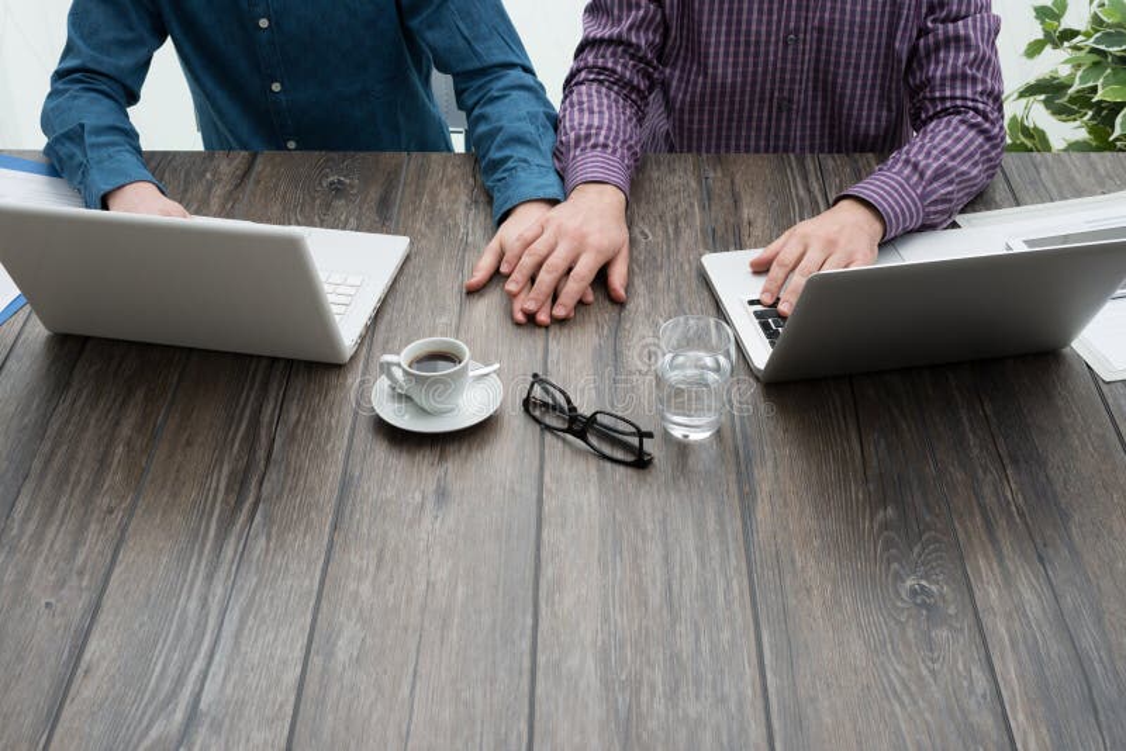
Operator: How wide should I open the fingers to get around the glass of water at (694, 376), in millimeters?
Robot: ~68 millimeters
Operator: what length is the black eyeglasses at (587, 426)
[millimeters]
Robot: ~129 millimeters
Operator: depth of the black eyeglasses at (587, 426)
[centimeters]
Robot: ~128.3 centimeters
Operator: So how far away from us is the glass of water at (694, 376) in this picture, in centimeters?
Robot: ~134.7 centimeters
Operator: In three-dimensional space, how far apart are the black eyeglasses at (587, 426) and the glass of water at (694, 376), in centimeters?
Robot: ~12.9 centimeters
